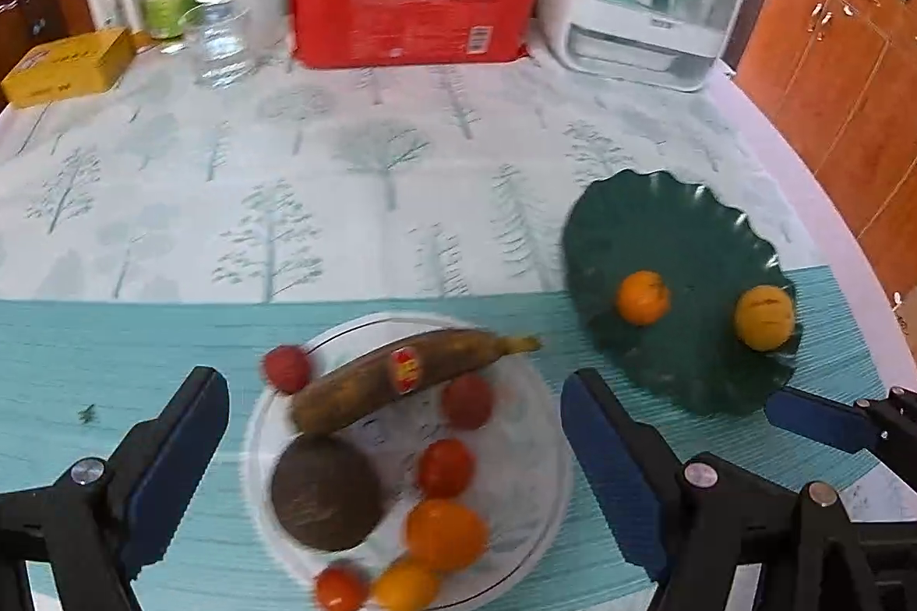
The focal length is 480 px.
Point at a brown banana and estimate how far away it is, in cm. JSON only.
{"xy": [424, 360], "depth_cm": 27.5}
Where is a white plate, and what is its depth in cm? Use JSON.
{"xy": [523, 480], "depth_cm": 26.1}
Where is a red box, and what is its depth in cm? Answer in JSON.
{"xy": [368, 12], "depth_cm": 47.4}
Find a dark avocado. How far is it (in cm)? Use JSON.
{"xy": [324, 487], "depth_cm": 21.0}
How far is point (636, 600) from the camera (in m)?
0.204
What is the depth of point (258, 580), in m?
0.217
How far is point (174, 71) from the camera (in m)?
0.544
